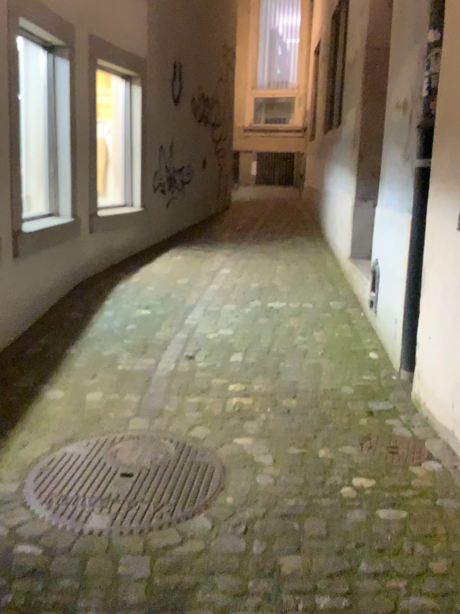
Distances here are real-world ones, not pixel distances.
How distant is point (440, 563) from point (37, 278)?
2.92 metres

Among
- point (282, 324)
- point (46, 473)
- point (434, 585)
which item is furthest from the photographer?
point (282, 324)

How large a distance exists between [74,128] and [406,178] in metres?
2.59

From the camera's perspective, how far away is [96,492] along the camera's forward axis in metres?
2.30

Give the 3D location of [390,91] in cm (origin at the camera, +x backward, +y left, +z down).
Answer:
(-366, -90, -120)

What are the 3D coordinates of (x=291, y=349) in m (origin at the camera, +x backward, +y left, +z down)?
(-3.71, -0.34, 0.24)

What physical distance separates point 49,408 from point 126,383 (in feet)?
1.41

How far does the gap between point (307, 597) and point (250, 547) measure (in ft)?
0.82

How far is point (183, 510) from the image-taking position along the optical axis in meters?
2.19

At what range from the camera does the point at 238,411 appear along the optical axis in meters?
2.97

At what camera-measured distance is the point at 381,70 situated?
4012 mm

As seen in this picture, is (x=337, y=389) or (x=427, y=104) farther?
(x=337, y=389)

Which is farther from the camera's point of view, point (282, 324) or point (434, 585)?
point (282, 324)

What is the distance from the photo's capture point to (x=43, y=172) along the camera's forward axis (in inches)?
177

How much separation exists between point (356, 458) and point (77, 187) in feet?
10.4

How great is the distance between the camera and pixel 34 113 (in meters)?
4.40

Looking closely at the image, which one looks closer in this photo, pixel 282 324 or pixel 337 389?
pixel 337 389

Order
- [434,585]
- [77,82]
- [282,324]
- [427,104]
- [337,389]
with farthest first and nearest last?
1. [77,82]
2. [282,324]
3. [337,389]
4. [427,104]
5. [434,585]

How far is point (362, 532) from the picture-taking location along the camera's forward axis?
209 cm

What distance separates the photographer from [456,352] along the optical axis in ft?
8.58

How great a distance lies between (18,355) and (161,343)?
0.78 meters

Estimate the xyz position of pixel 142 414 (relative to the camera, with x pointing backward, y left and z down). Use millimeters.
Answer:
(-2927, 384, 471)

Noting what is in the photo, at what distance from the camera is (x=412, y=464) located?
252 cm
